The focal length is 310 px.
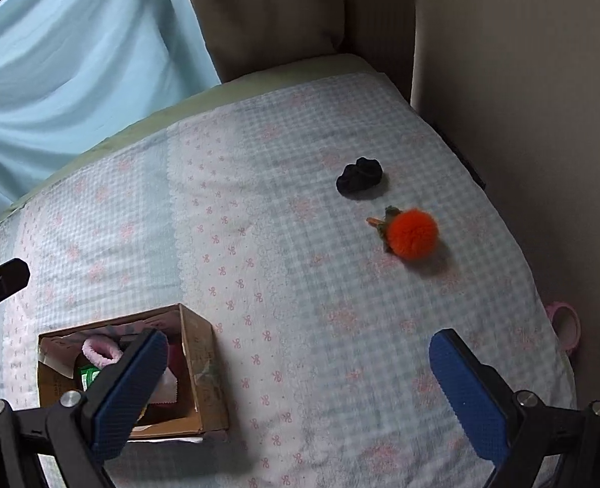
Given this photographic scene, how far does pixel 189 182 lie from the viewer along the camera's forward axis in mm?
580

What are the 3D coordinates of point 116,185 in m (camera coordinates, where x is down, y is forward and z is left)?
(-0.137, 0.624, 0.428)

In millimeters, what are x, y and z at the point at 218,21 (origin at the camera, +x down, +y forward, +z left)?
(-543, 597, 198)

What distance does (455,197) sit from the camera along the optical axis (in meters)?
0.464

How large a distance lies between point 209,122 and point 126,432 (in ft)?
2.253

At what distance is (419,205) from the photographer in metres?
0.473

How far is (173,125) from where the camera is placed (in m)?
0.672

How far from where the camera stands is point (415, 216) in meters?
0.407

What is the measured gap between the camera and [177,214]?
0.553 metres

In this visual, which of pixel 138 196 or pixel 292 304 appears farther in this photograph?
pixel 138 196

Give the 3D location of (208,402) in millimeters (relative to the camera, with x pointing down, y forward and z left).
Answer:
(196, 336, 113)

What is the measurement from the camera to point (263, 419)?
370mm

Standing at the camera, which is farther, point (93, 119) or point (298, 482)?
point (93, 119)

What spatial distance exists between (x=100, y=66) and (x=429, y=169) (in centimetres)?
98.3

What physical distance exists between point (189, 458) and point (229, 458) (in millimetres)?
64

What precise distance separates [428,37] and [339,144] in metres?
0.438

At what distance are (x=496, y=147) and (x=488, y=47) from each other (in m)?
0.230

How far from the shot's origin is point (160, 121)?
0.705 metres

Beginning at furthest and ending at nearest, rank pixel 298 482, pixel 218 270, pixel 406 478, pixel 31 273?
pixel 31 273
pixel 218 270
pixel 298 482
pixel 406 478

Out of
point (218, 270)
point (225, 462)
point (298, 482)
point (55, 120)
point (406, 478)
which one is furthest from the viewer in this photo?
point (55, 120)

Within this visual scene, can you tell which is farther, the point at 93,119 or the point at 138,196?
the point at 93,119

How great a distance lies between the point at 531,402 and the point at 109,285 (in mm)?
622

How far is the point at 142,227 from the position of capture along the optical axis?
555 mm
